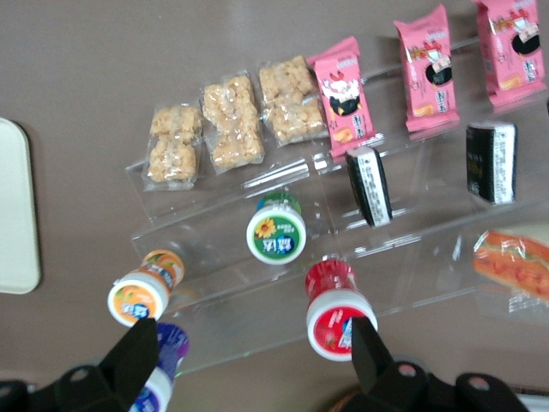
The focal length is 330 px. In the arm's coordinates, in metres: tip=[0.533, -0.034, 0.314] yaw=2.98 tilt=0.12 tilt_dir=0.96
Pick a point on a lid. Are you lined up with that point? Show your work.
Lid: at (275, 232)
Spot straight below the gripper: (277, 225)
Offset right in the image ≈ -0.002 m
Offset up in the image ≈ -0.006 m
Image right, in the arm's axes = (cos(yaw), sin(yaw)) = (cos(2.98), sin(2.98)) = (-0.987, 0.161)
Image up, in the arm's axes = (-sin(yaw), cos(yaw)) = (-0.161, -0.987)
Move = offset right * image right + offset up * image up = -0.002 * (-0.987, 0.161) + (-0.006) * (-0.161, -0.987) = (0.003, 0.006) m
New position = tip + move = (0.533, -0.034) + (0.003, 0.006) = (0.536, -0.028) m
Distance to move = sqrt(0.003^2 + 0.006^2) = 0.007 m
Lined up (within 0.02 m)? 0.007 < 0.02, so yes
